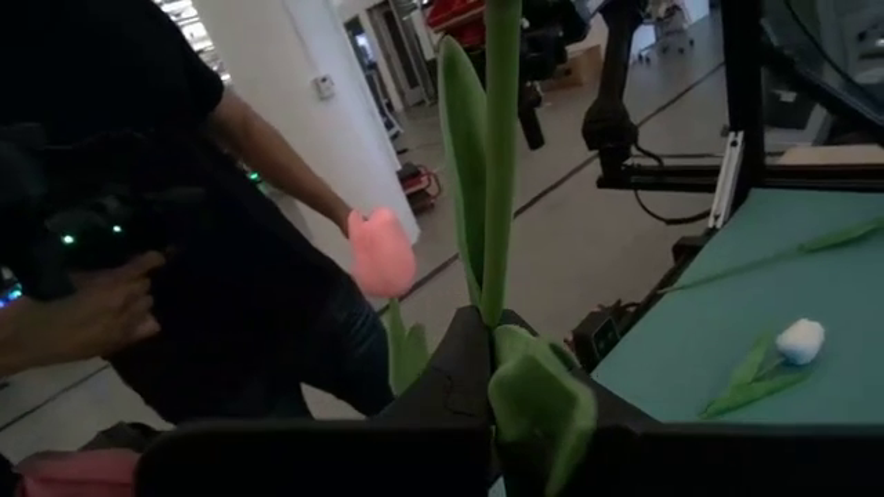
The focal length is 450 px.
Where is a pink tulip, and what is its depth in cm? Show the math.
Location: (384, 267)
Opposite edges: (378, 210), (386, 297)
Span in pixels = sqrt((386 - 378)^2 + (297 - 210)^2) = 87 px
True span ≈ 4.3 cm
Depth = focal length * true span / span in pixels = 450 * 4.3 / 87 = 22.2 cm
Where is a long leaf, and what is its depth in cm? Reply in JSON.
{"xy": [462, 94], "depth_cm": 9.9}
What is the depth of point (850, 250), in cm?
53.2
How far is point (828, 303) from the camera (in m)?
0.479
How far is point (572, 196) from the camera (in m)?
2.946
